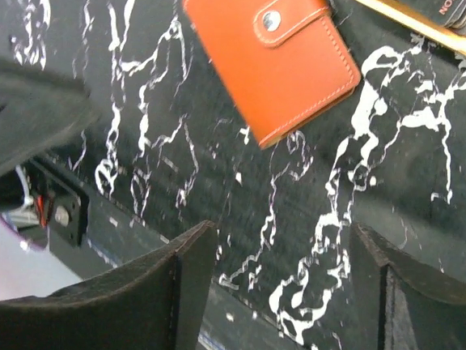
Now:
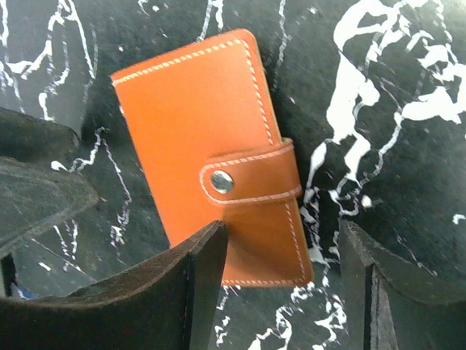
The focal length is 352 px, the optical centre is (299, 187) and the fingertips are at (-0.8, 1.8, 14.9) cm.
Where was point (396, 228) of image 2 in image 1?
[392, 201]
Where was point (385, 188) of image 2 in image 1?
[386, 172]
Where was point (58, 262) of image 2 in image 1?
[126, 219]
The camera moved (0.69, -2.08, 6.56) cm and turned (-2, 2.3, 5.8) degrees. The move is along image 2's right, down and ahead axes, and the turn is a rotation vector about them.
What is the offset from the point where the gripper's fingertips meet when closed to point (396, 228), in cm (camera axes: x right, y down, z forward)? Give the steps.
In image 1: (392, 201)
Lens distortion: small
With the camera's turn undone = (392, 201) rotated by (2, -2.3, -5.8) degrees = (377, 180)
Parallax in y = 180 - 228 = -48 px
Pixels from centre = 180 - 187 = -7 px
Depth = (focal length * move down - pixels from centre * move ahead) / parallax = (352 * (-2.08) - (-7) * 6.56) / (-48) = (-732.16 - (-45.92)) / (-48) = -686.24 / (-48) = 14.3 cm
Right of the camera = (x - centre x) * depth / focal length = (396 - 299) * 14.3 / 352 = 3.9 cm
Down from the camera = (y - centre y) * depth / focal length = (228 - 187) * 14.3 / 352 = 1.7 cm
Offset = (right, down, depth) - fingertips = (3.9, 1.7, 14.3) - (-0.8, 1.8, 14.9) = (4.7, -0.1, -0.6) cm
Would the fingertips close on that exact spot? maybe
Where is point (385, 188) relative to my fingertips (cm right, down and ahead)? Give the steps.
In image 1: (386, 172)
Lens distortion: small
With the camera's turn undone = (386, 172) rotated by (2, -2.3, -5.8) degrees = (369, 152)
Parallax in y = 152 - 188 = -36 px
Pixels from centre = 152 - 187 = -35 px
Depth = (focal length * move down - pixels from centre * move ahead) / parallax = (352 * (-2.08) - (-35) * 6.56) / (-36) = (-732.16 - (-229.6)) / (-36) = -502.56 / (-36) = 14.0 cm
Right of the camera = (x - centre x) * depth / focal length = (385 - 299) * 14.0 / 352 = 3.4 cm
Down from the camera = (y - centre y) * depth / focal length = (188 - 187) * 14.0 / 352 = 0.0 cm
Offset = (right, down, depth) - fingertips = (3.4, 0.0, 14.0) - (-0.8, 1.8, 14.9) = (4.2, -1.8, -0.9) cm
Would the fingertips close on that exact spot? no
